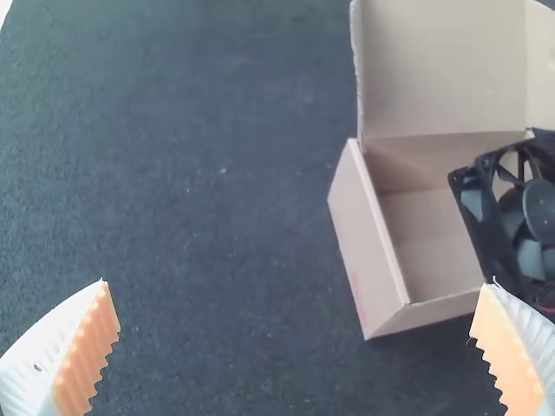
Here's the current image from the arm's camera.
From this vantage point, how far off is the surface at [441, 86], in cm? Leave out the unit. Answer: 33.0
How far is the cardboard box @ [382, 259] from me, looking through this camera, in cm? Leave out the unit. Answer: 30.5
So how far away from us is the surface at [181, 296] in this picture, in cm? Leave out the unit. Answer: 35.5
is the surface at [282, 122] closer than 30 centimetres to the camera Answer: Nope.
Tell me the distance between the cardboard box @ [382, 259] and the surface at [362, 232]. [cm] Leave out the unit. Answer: 3.9
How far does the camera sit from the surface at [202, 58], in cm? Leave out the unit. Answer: 47.3
